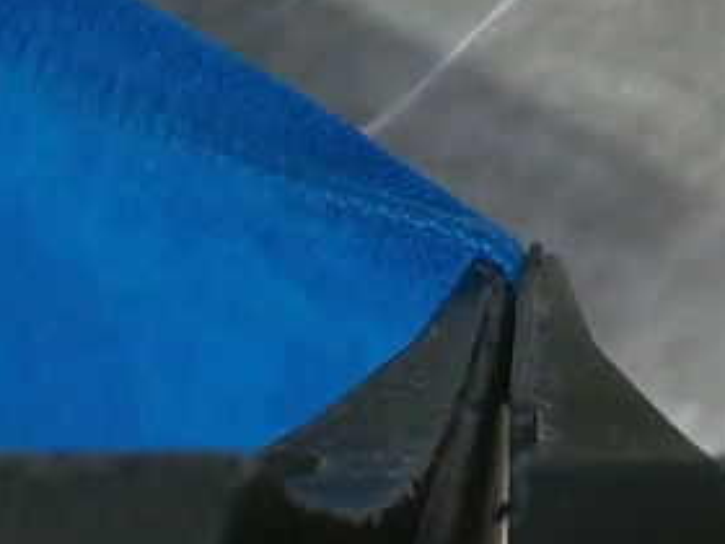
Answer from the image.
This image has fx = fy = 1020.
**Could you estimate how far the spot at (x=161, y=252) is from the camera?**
27.3cm

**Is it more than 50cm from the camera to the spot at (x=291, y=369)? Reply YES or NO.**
NO

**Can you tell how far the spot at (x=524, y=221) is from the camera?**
31.9cm

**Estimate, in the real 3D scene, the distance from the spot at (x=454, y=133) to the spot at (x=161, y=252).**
9.7cm

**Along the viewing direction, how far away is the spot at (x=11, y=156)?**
27.8cm

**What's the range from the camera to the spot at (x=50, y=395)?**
31.2cm

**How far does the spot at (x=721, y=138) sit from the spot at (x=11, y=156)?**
19.7cm

